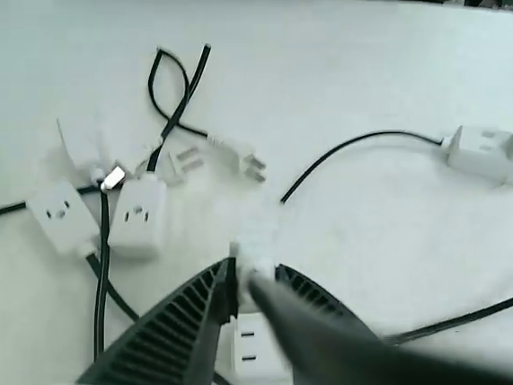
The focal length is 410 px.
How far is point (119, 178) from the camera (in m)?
0.28
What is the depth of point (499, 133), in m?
0.27
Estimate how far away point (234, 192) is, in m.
0.28
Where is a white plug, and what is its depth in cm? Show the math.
Position in the image: (237, 155)
Endpoints: (227, 166), (248, 145)
Apparent span = √((248 − 227)² + (166 − 145)²) = 30 px
True span ≈ 2.1 cm
Depth = focal length × true span / apparent span = 410 × 2.1 / 30 = 28.7 cm
